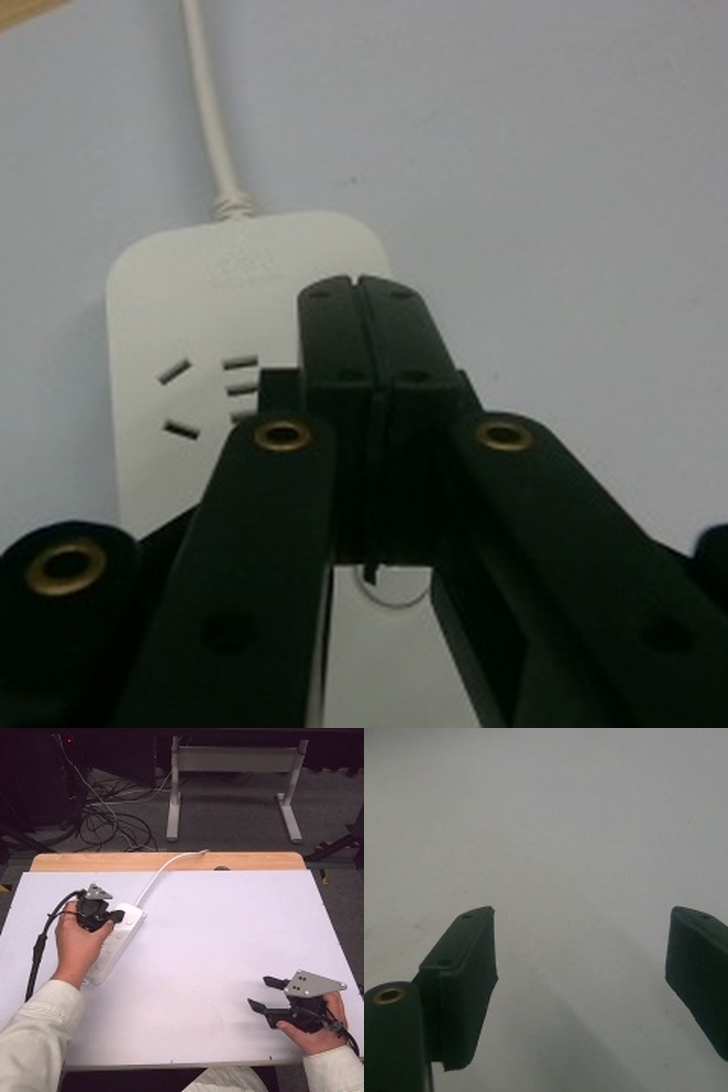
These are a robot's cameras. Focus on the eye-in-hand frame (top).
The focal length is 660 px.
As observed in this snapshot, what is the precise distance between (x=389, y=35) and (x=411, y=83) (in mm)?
29

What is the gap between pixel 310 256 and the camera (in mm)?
157

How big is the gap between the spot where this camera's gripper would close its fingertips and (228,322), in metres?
0.05

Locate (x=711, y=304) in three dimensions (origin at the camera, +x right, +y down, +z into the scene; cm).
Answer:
(10.2, -1.8, 20.4)

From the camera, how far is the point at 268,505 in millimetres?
65

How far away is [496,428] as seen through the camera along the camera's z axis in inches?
3.18

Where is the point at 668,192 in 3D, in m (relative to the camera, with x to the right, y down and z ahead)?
(0.099, -0.056, 0.224)

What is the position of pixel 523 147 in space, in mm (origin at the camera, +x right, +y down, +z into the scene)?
(53, -74, 229)

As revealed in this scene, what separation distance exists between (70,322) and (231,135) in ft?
0.28

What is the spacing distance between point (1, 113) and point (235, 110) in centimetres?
7.8

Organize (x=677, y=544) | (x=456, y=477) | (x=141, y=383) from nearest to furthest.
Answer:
(x=456, y=477) < (x=141, y=383) < (x=677, y=544)

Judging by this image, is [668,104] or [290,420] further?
[668,104]

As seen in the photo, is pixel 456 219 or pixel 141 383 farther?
pixel 456 219

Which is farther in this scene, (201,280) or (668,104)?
(668,104)

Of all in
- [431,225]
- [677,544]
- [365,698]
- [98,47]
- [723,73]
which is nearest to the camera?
[365,698]

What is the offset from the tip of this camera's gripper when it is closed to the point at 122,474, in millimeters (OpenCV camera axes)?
(-44, 27, 21)

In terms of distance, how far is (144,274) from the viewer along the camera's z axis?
0.15 m

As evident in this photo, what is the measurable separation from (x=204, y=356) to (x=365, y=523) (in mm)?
69

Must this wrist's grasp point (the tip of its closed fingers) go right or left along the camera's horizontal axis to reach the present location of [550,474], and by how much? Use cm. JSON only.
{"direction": "right", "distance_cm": 2.4}

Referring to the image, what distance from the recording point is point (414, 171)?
21.8 centimetres

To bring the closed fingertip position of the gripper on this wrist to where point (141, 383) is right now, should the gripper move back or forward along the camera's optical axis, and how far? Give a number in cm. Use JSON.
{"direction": "forward", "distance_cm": 3.0}

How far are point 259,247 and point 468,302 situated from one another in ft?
0.23

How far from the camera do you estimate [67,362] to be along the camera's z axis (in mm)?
171

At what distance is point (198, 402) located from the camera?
5.39 inches

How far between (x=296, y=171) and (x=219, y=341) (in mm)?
91

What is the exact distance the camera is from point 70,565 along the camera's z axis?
0.200 ft

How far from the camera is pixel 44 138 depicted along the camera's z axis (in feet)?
0.68
